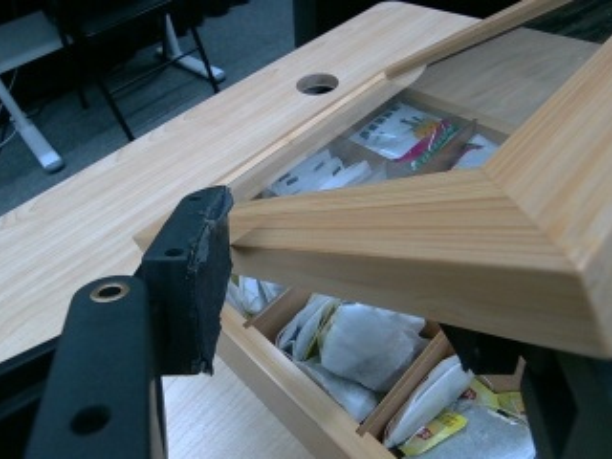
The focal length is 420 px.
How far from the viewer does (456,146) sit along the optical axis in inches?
11.03

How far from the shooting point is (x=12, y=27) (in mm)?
1486

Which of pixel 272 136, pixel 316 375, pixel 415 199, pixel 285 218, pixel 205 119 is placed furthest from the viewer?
pixel 205 119

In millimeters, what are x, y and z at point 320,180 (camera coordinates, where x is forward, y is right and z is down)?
(278, 9, -32)

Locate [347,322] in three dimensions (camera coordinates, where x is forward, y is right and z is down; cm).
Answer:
(19.9, 2.0, 4.4)

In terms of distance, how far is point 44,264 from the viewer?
331 millimetres

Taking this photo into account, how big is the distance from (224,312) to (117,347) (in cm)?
14.3

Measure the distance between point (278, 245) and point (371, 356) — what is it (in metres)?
0.115

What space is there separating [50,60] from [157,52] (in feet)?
1.611

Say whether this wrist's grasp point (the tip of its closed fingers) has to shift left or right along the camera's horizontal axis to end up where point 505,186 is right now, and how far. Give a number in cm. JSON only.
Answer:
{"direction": "right", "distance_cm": 3.0}

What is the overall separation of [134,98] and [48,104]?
1.344 feet

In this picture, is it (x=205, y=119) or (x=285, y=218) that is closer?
(x=285, y=218)

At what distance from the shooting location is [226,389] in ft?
0.820

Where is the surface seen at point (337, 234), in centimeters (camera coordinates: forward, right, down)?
(9.3, 0.7, 0.1)

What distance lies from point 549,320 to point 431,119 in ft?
0.853

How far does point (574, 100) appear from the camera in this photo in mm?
92

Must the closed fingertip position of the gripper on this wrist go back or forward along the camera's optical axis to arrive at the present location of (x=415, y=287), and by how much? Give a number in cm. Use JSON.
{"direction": "back", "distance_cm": 3.5}

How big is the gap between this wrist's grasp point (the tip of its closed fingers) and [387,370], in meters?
0.109

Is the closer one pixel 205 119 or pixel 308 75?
pixel 205 119

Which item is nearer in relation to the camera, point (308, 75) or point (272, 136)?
point (272, 136)

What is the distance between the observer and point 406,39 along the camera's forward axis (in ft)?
1.789

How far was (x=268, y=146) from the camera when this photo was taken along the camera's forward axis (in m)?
0.277

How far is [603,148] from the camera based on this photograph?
7.4 cm

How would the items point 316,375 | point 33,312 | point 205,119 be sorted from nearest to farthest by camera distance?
point 316,375
point 33,312
point 205,119

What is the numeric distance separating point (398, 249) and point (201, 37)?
95.31 inches

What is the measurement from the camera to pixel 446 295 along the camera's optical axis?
73 mm

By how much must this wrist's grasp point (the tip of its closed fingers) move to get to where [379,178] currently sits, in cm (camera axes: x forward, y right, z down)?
(15.5, 4.0, -3.4)
